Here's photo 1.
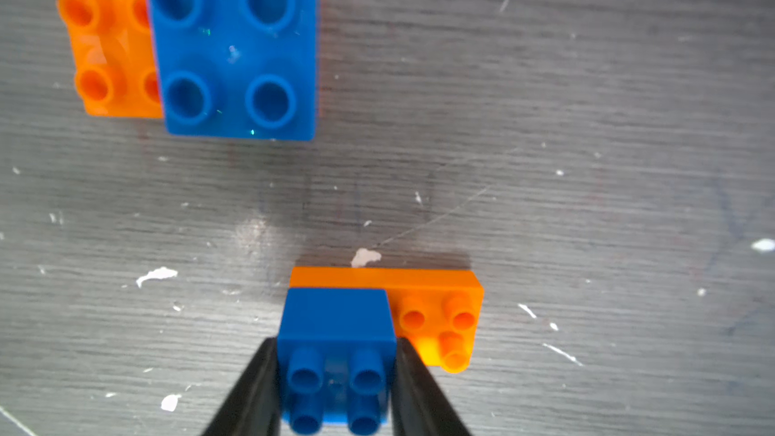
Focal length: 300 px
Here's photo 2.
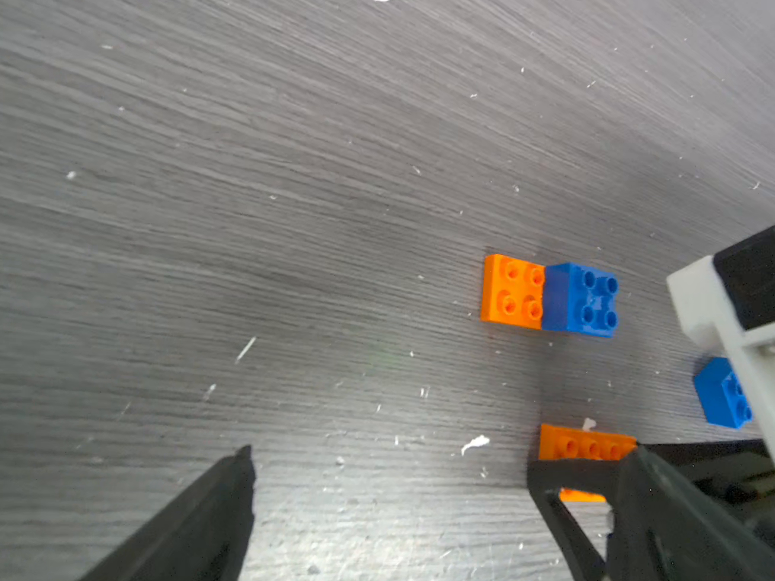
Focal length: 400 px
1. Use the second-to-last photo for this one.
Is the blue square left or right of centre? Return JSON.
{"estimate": "left"}
